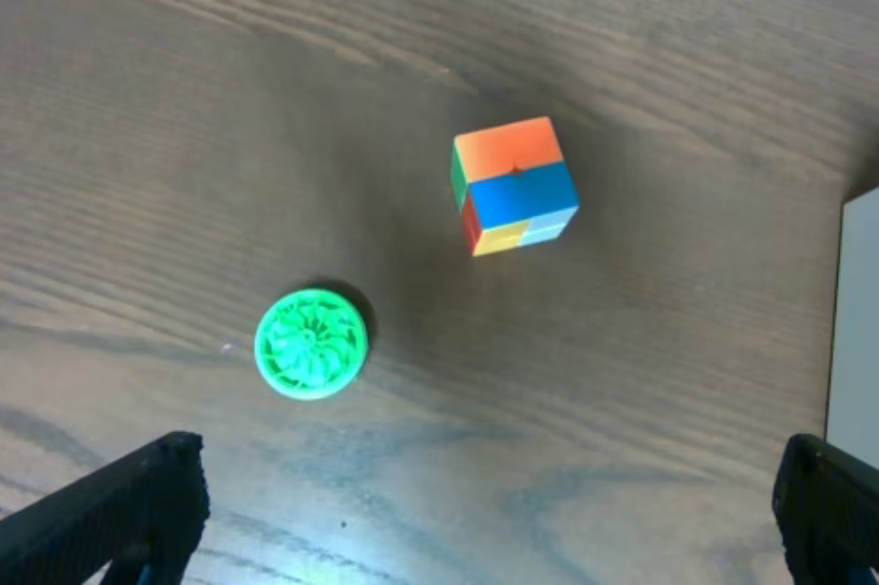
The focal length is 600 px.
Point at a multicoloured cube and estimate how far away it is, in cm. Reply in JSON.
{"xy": [512, 181], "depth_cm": 28.5}
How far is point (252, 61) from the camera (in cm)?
34.1
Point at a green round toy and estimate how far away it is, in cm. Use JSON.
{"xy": [313, 329], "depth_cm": 28.3}
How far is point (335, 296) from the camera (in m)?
0.29
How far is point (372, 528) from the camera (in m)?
0.28
